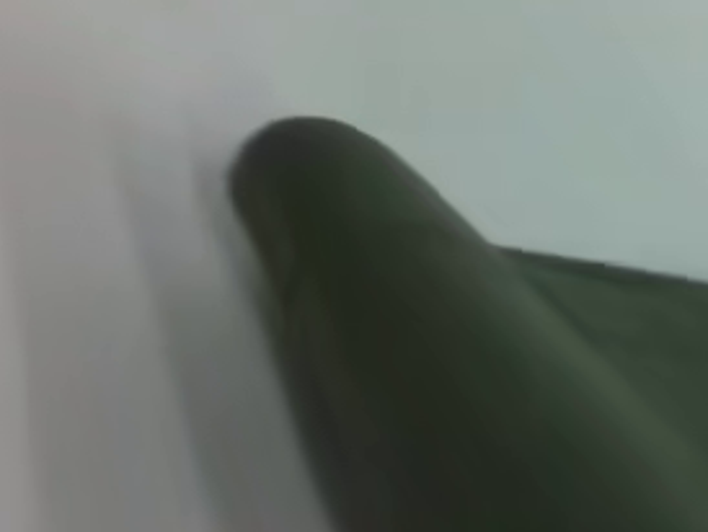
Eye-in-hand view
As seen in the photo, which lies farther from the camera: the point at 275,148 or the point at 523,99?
The point at 523,99.
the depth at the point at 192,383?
About 22.5 cm.
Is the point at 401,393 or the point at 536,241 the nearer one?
The point at 401,393.
